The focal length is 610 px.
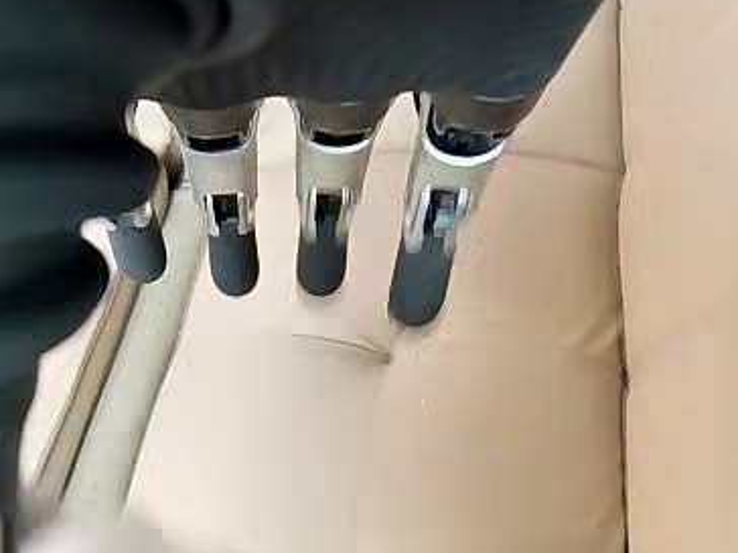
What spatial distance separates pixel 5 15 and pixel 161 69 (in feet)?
0.059

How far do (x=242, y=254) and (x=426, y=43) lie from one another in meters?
0.098

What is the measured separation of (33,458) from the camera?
506 mm

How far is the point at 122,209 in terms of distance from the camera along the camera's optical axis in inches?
2.56

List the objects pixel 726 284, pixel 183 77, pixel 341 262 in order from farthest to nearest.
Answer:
pixel 726 284
pixel 341 262
pixel 183 77

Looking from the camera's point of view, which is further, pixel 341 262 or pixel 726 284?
pixel 726 284

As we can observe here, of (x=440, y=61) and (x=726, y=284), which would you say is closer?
(x=440, y=61)

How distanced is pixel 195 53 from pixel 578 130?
1.752 ft

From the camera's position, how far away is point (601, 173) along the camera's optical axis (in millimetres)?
514

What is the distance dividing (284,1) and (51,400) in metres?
0.577

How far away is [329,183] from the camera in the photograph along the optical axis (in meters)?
0.163

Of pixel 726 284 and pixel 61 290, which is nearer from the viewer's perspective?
pixel 61 290

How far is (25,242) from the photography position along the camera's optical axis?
5.6 cm

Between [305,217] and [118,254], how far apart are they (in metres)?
0.055

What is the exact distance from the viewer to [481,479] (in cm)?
40.8

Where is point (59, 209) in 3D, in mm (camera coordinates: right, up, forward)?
(-30, 7, 57)

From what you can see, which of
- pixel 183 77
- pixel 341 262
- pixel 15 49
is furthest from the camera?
pixel 341 262

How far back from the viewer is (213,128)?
0.430ft

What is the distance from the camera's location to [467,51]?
8.0 centimetres

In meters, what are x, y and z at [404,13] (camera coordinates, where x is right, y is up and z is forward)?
(0.004, 0.029, 0.072)

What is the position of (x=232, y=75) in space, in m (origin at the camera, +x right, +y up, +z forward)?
(-0.017, 0.025, 0.076)

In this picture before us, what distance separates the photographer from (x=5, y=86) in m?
0.049
